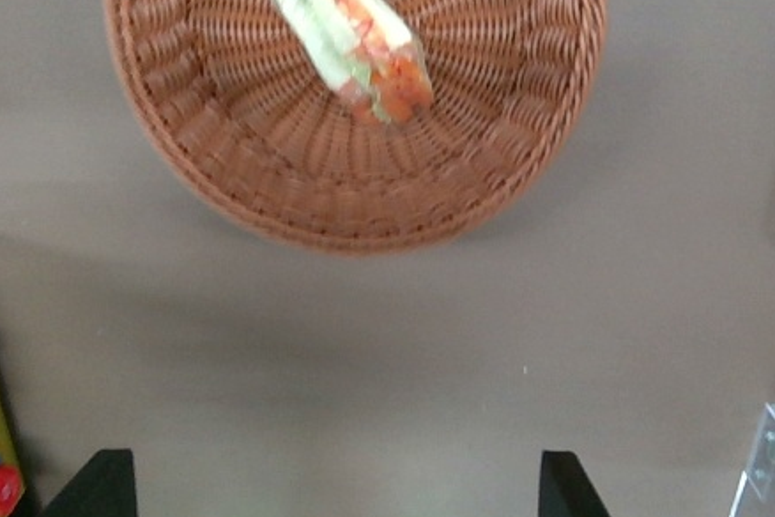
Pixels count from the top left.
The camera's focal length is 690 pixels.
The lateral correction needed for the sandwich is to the left.
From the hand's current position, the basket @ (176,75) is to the left.
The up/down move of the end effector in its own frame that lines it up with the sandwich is 14 cm up.
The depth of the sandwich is 35 cm.
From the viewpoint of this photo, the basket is 44 cm away.
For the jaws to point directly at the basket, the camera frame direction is up.
